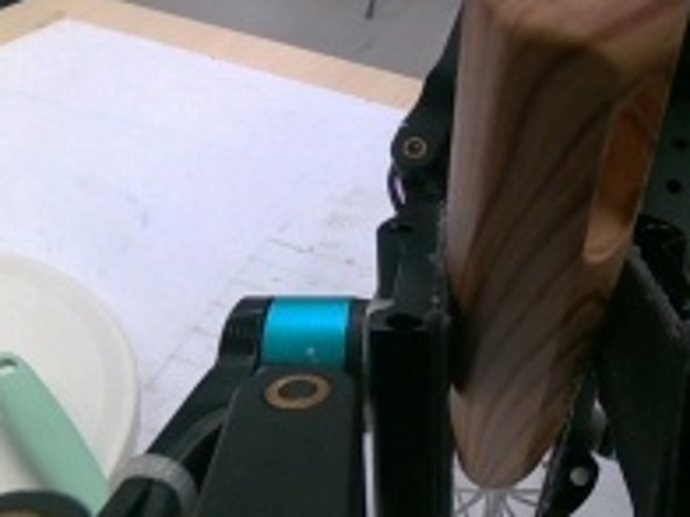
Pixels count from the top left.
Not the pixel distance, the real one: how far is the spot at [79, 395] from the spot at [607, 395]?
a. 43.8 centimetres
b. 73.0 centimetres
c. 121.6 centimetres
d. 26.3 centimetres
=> d
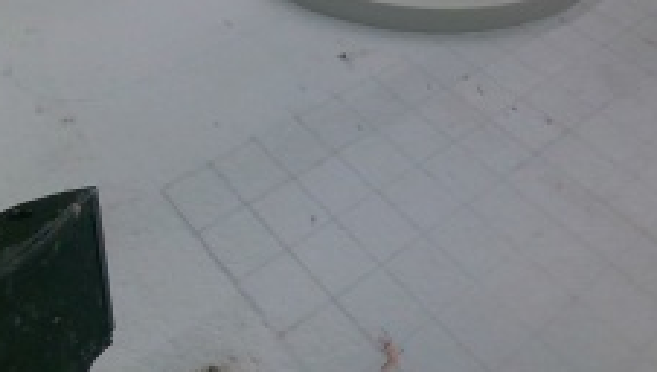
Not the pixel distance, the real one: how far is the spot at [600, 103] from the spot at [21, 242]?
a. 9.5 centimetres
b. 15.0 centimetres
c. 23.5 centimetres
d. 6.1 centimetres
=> c
